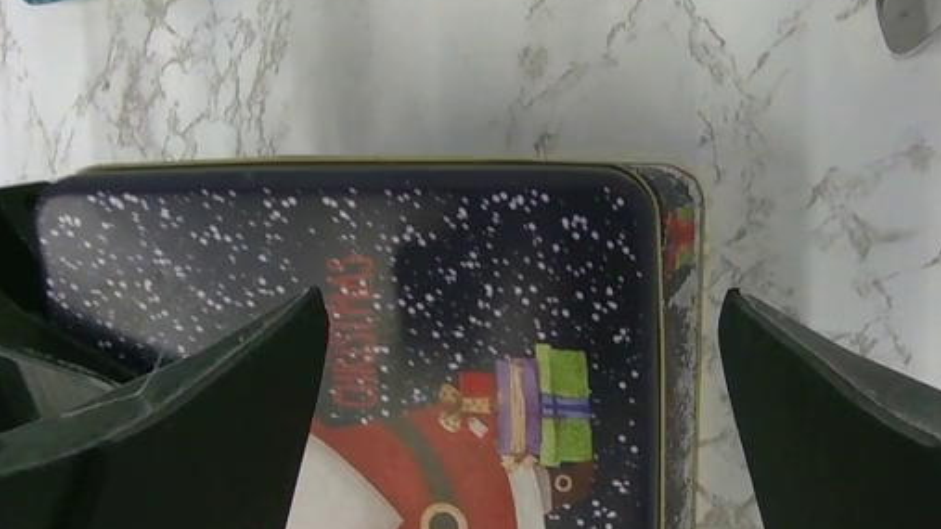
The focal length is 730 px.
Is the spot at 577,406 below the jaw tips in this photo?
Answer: Yes
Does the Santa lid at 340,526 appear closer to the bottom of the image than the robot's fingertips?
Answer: Yes
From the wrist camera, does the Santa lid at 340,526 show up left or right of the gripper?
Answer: Left!
